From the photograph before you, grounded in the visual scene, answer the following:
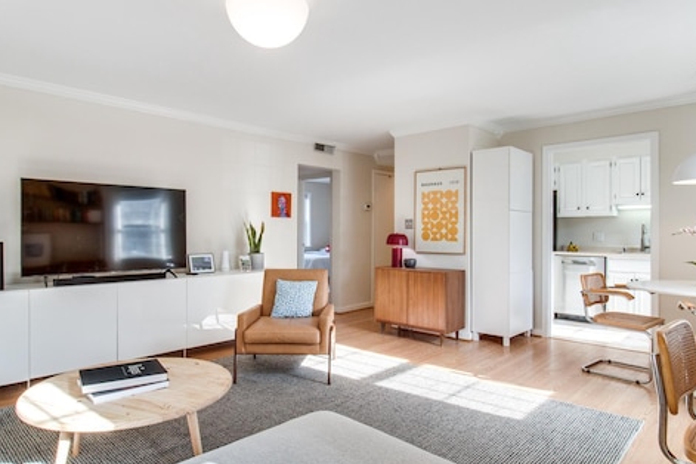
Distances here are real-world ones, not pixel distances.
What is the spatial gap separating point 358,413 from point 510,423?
3.06ft

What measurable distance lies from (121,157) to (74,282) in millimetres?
1302

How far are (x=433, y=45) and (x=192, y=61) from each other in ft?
5.60

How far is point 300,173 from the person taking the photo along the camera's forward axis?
7012 mm

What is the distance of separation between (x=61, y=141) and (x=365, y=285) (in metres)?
4.40

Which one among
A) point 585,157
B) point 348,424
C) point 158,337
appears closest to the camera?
point 348,424

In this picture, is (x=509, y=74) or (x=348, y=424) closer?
(x=348, y=424)

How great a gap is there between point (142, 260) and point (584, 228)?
18.8ft

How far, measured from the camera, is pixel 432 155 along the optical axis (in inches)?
203

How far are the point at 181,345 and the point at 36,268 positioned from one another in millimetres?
1332

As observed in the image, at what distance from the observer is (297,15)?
233 centimetres

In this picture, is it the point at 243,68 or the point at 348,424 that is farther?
the point at 243,68

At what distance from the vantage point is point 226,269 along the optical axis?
186 inches

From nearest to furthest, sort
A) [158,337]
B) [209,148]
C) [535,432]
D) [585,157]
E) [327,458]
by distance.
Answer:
[327,458] < [535,432] < [158,337] < [209,148] < [585,157]

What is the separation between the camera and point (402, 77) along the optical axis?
3631mm

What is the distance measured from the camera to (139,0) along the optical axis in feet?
7.96

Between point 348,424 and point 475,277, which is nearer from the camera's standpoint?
point 348,424

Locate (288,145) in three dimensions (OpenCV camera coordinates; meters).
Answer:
(-0.75, -1.08, 5.64)

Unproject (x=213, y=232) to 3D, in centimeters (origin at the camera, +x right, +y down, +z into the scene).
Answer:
(-146, 1, 484)

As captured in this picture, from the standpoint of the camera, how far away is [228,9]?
2365 millimetres

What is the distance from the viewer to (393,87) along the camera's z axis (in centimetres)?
388

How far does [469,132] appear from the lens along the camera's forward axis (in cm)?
487

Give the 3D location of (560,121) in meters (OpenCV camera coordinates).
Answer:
(2.27, -1.17, 4.90)
